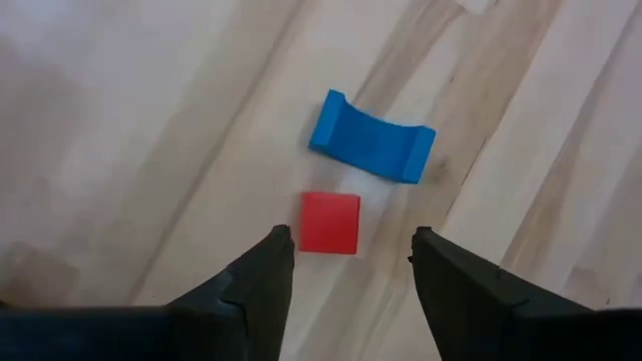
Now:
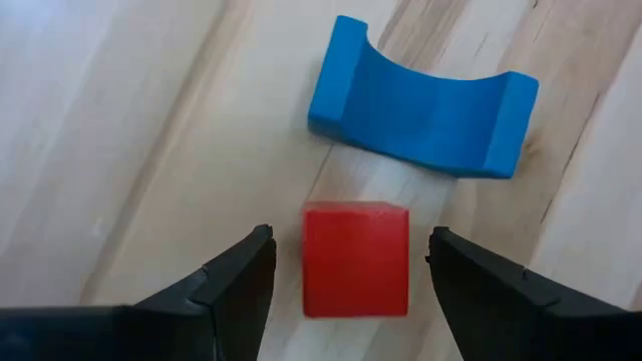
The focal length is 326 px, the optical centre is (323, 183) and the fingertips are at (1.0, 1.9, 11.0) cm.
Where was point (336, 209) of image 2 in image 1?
[322, 195]
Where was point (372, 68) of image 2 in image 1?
[347, 117]
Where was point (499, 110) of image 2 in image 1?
[412, 146]
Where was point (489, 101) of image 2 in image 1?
[408, 141]
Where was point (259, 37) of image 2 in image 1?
[283, 89]
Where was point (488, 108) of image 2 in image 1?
[407, 145]
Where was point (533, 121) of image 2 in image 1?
[441, 152]
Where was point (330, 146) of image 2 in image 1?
[321, 158]
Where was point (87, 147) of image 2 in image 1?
[171, 152]
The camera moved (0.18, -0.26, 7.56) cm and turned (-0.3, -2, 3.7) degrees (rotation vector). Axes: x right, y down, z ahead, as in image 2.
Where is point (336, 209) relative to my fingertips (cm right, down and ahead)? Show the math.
Match in image 1: (322, 195)
Lens distortion: small
Corrected for the turn = (322, 195) rotated by (0.3, 2, -3.7) degrees = (334, 193)
Parallax in y = 193 - 209 = -16 px
Pixels from centre = 193 - 183 = 10 px
Depth = (focal length * move down - pixels from centre * move ahead) / parallax = (326 * (-0.26) - 10 * 7.56) / (-16) = (-84.76 - 75.6) / (-16) = -160.36 / (-16) = 10.0 cm
Right of the camera = (x - centre x) * depth / focal length = (336 - 323) * 10.0 / 326 = 0.4 cm
Down from the camera = (y - centre y) * depth / focal length = (209 - 183) * 10.0 / 326 = 0.8 cm
Offset = (right, down, depth) - fingertips = (0.4, 0.8, 10.0) - (1.0, 1.9, 11.0) = (-0.6, -1.1, -1.0) cm
Is that point where the fingertips would close? maybe
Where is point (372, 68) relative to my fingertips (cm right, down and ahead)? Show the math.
Match in image 1: (347, 117)
Lens distortion: small
Corrected for the turn = (347, 117) rotated by (0.3, 2, -3.7) degrees = (354, 113)
Parallax in y = 113 - 68 = 45 px
Pixels from centre = 113 - 183 = -70 px
Depth = (focal length * move down - pixels from centre * move ahead) / parallax = (326 * (-0.26) - (-70) * 7.56) / 45 = (-84.76 - (-529.2)) / 45 = 444.44 / 45 = 9.9 cm
Right of the camera = (x - centre x) * depth / focal length = (372 - 323) * 9.9 / 326 = 1.5 cm
Down from the camera = (y - centre y) * depth / focal length = (68 - 183) * 9.9 / 326 = -3.5 cm
Offset = (right, down, depth) - fingertips = (1.5, -3.5, 9.9) - (1.0, 1.9, 11.0) = (0.5, -5.4, -1.1) cm
Is that point where the fingertips would close? no
